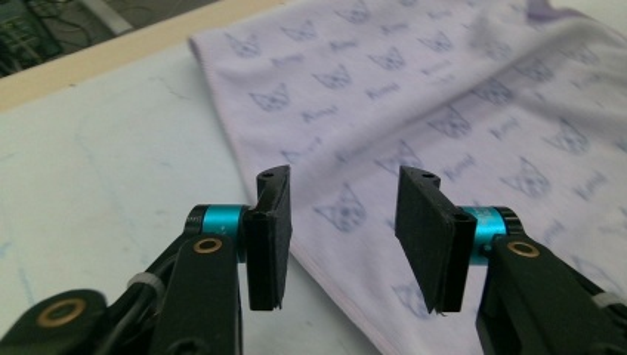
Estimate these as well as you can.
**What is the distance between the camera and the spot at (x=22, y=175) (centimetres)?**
19.9 centimetres

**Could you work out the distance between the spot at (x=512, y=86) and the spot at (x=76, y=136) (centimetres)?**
33.2 centimetres

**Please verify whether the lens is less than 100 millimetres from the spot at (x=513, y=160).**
no

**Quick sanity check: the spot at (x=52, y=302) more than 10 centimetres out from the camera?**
no

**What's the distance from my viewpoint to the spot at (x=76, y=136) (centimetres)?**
21.7 centimetres

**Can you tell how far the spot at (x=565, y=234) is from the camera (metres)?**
0.186 metres

